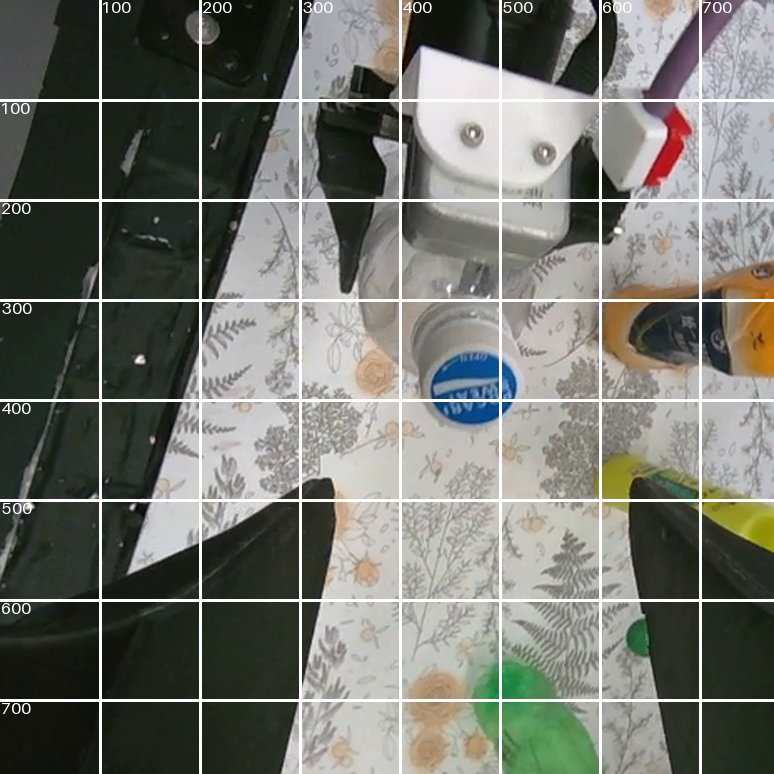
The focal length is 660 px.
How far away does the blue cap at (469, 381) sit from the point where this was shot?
183mm.
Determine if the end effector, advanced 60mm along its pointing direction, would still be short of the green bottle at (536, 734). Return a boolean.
False
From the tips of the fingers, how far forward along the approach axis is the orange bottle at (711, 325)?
203mm.
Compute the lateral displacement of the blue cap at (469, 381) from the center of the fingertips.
Left 3mm.
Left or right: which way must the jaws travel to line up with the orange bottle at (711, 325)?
Right.
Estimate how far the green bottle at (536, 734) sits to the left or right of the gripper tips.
Right 34mm.
